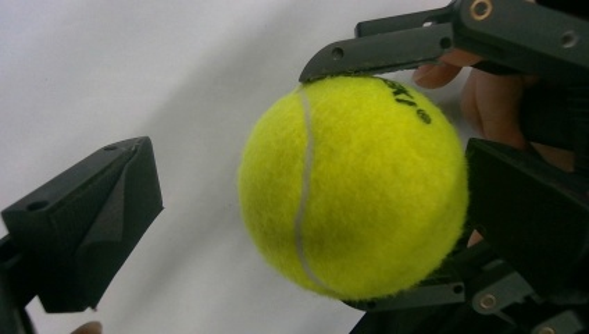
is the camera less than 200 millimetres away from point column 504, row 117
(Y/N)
Y.

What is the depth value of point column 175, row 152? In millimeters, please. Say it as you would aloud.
One hundred fifty-four millimetres.

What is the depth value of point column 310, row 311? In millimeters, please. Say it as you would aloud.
One hundred ninety-one millimetres.

